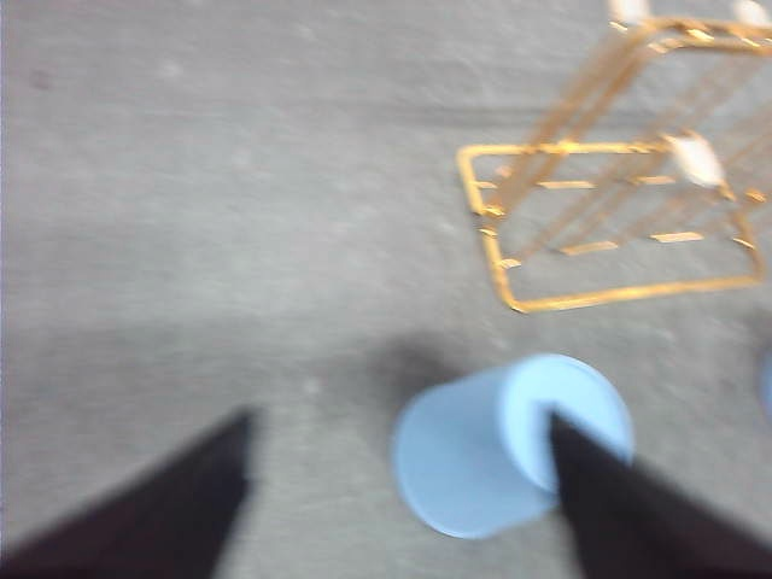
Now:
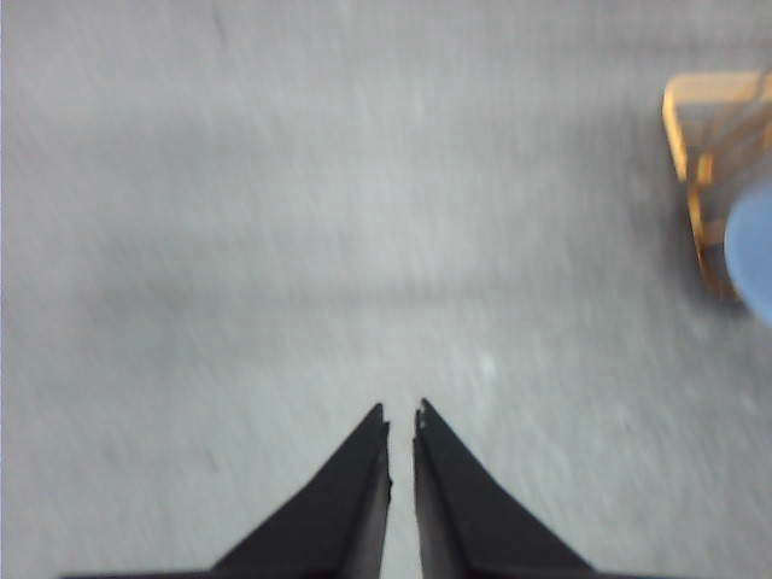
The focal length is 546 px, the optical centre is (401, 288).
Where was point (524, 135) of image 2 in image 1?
[343, 184]
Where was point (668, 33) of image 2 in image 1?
[460, 108]
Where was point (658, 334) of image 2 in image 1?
[466, 347]
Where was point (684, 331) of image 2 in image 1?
[488, 343]
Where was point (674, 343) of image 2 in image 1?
[481, 353]
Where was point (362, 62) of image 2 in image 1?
[192, 119]
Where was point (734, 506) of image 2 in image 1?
hidden
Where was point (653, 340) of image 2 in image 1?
[462, 352]
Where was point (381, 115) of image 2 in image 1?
[211, 164]
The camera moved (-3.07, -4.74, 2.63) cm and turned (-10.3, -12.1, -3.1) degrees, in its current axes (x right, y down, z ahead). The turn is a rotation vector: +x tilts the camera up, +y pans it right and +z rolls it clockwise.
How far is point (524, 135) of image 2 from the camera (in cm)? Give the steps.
In image 1: (343, 184)
Lens distortion: small
Without the rotation = (343, 184) rotated by (10.3, 12.1, 3.1) degrees = (468, 77)
Shift in y = 77 − 135 = -58 px
Pixels from centre = 77 − 288 = -211 px
Depth = (focal length × move down − pixels from centre × move ahead) ÷ shift = (546 × (-4.74) − (-211) × 2.63) ÷ (-58) = (-2588.04 − (-554.93)) ÷ (-58) = -2033.11 ÷ (-58) = 35.1 cm
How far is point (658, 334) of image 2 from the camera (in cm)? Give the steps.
In image 1: (466, 347)
Lens distortion: small
Without the rotation = (466, 347) rotated by (10.3, 12.1, 3.1) degrees = (587, 256)
Shift in y = 256 − 334 = -78 px
Pixels from centre = 256 − 288 = -32 px
Depth = (focal length × move down − pixels from centre × move ahead) ÷ shift = (546 × (-4.74) − (-32) × 2.63) ÷ (-78) = (-2588.04 − (-84.16)) ÷ (-78) = -2503.88 ÷ (-78) = 32.1 cm
